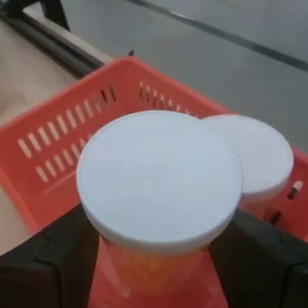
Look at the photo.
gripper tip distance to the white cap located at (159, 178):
38 millimeters
